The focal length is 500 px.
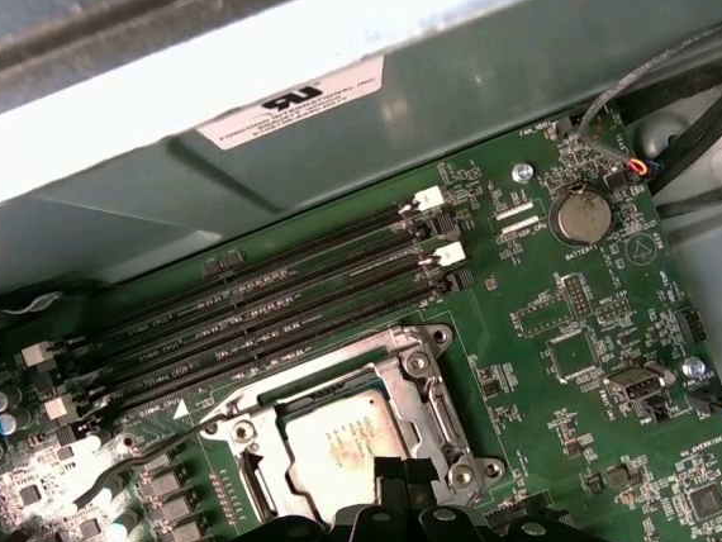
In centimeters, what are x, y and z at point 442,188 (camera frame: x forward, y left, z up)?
(19.0, -3.1, 3.2)

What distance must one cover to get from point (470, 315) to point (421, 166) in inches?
2.34

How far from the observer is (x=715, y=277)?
205 mm

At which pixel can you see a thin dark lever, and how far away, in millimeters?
(153, 452), 189 millimeters

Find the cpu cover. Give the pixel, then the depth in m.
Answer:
[408, 393], 0.185 m

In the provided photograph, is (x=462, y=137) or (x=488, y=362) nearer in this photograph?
(x=462, y=137)

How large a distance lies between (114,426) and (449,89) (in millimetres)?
173

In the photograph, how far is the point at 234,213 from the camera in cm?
14.8

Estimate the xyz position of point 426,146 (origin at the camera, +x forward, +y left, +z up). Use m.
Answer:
(0.162, -0.021, 0.040)

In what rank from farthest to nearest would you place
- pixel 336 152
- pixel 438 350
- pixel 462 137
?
pixel 438 350 → pixel 462 137 → pixel 336 152

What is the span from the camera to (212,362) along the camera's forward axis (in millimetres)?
190

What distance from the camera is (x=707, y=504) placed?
0.636 feet

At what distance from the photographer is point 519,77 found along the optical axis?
120 millimetres

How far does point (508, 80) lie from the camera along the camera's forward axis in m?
0.119

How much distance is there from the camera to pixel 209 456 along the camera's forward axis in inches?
7.57

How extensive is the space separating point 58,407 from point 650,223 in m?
0.227

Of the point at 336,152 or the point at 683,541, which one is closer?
the point at 336,152

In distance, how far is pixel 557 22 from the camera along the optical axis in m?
0.092

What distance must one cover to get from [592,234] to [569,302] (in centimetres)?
2.7
